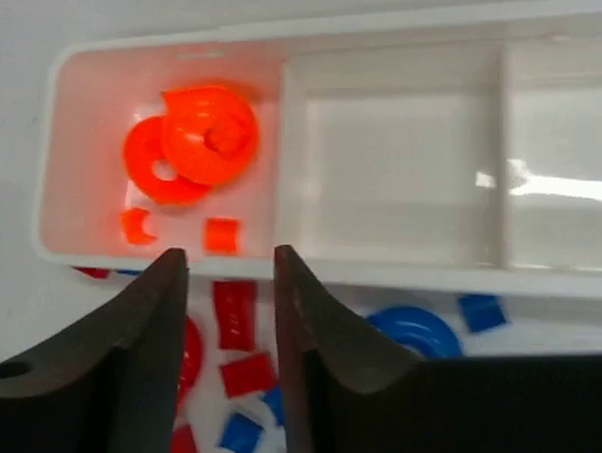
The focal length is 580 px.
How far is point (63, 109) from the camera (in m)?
0.26
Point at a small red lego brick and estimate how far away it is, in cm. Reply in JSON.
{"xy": [252, 373], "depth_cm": 25.8}
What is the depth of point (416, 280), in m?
0.19
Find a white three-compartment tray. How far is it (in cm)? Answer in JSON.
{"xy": [514, 147], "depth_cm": 24.1}
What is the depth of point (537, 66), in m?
0.23
